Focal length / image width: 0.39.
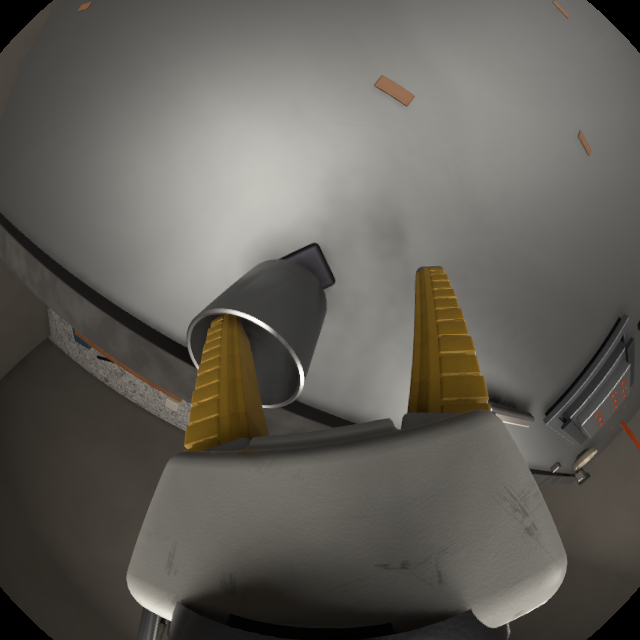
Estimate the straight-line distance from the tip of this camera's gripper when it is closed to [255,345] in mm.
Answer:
101

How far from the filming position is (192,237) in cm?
21.8

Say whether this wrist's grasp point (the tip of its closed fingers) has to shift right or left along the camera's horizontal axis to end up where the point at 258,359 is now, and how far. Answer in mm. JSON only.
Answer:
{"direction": "left", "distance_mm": 62}

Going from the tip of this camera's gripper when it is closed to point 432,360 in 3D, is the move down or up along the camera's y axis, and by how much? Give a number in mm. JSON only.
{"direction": "down", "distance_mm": 22}

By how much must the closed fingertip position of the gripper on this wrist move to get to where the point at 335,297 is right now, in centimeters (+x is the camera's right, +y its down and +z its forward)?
(1.0, -1.4, 8.0)

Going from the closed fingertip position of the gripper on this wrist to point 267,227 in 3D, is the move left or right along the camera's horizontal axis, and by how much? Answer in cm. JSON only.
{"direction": "left", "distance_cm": 5.3}

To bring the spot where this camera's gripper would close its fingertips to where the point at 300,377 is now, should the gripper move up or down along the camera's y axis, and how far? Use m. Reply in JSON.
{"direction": "down", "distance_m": 0.045}

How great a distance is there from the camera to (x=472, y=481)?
31 millimetres

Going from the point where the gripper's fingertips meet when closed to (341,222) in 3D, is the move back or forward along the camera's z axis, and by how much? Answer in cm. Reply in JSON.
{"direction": "forward", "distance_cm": 4.6}

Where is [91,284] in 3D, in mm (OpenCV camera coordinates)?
(-308, -48, 237)

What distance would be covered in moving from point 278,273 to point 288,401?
9.5 cm

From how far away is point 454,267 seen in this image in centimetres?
23.1

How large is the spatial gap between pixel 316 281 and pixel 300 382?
9.3cm

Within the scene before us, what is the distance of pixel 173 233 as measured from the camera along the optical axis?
0.705 ft

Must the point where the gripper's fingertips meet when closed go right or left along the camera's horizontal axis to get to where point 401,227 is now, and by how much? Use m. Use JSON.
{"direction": "right", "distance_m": 0.071}

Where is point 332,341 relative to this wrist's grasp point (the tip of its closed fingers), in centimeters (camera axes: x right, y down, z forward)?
(0.8, 3.2, 10.5)

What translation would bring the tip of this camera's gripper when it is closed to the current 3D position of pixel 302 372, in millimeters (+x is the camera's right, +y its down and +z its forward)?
(-16, 41, -15)

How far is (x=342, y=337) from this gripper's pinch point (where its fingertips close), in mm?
107

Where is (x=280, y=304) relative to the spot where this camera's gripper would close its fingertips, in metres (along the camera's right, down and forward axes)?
(-0.030, -0.001, -0.010)

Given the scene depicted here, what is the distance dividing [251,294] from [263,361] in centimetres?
8.9
